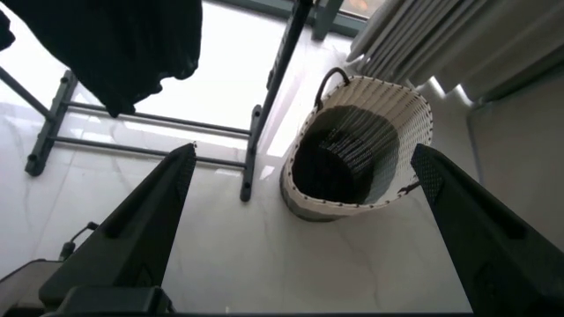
Operator: Estimate depth: the surface at 301,224.
Robot: 111.8 cm
Operator: The surface at 470,151 is how far from the camera?
Robot: 144.1 cm
Operator: Which one's further back, the surface at 289,288 or the surface at 245,65?
Robot: The surface at 245,65
Operator: distance from camera to the surface at 255,260?
Robot: 103.7 cm
Operator: Say the depth of the surface at 545,151.
Robot: 113.8 cm
Operator: What is the depth value of the surface at 24,133?
Robot: 97.7 cm
